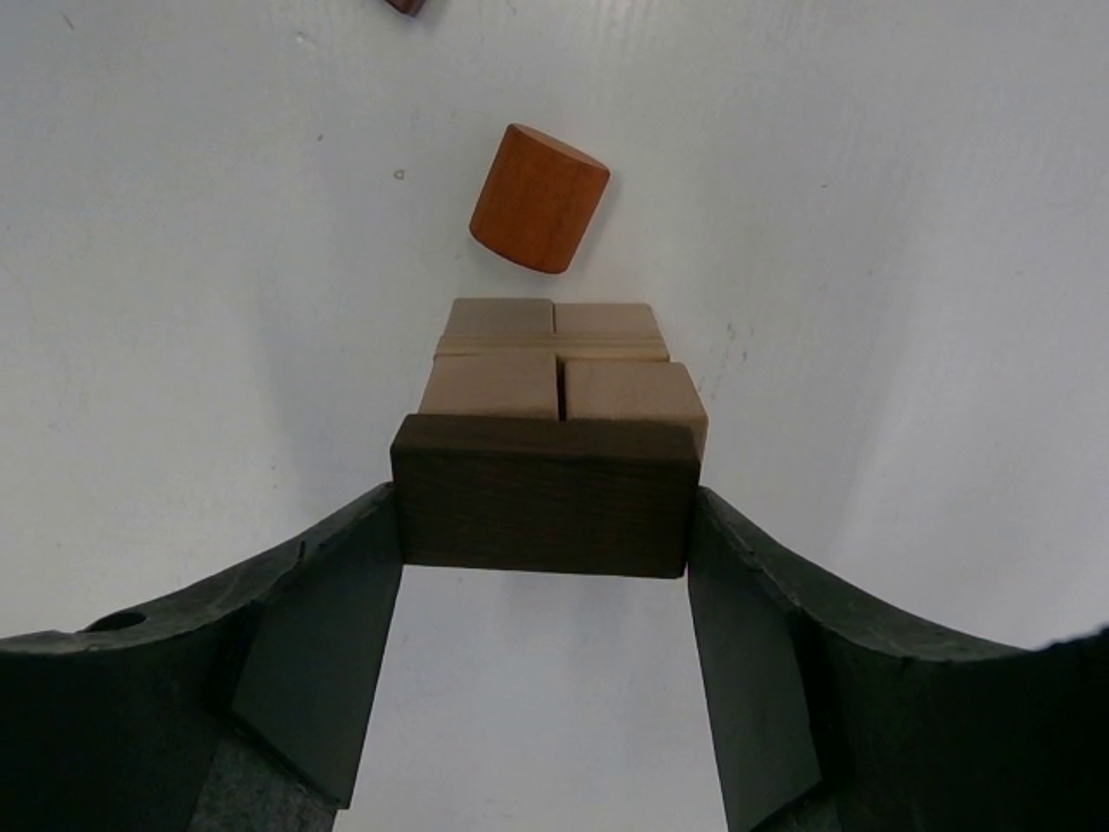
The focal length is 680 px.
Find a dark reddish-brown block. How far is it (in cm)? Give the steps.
Pixel: (541, 195)
Edge pixels: (510, 258), (563, 143)
Apparent span = sqrt((563 - 510)**2 + (258 - 143)**2) = 127 px
True span ~ 3.1 cm
Depth = focal length * true span / apparent span = 680 * 3.1 / 127 = 16.6 cm
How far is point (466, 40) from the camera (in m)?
0.176
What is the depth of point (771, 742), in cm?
8.2
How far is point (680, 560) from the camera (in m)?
0.143
